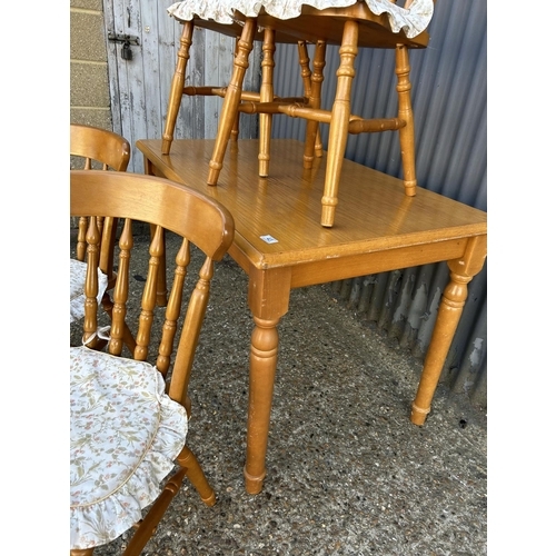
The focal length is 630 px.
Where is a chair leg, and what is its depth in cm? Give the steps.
Pixel: (338, 122)
Edges: (327, 225), (351, 22)
Apparent size = √((351 − 327)² + (225 − 22)²) = 204 px
Physical size ≈ 37.0 cm
Depth = focal length × physical size ÷ apparent size = 630 × 37.0 ÷ 204 = 114.3 cm
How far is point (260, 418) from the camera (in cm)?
125.7
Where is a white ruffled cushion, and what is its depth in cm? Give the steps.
Pixel: (117, 443)
Edges: (108, 540), (126, 358)
Apparent size = √((126 − 108)² + (540 − 358)²) = 183 px
Physical size ≈ 29.9 cm
Depth = focal length × physical size ÷ apparent size = 630 × 29.9 ÷ 183 = 102.9 cm
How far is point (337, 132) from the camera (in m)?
1.16
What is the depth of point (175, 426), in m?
1.08
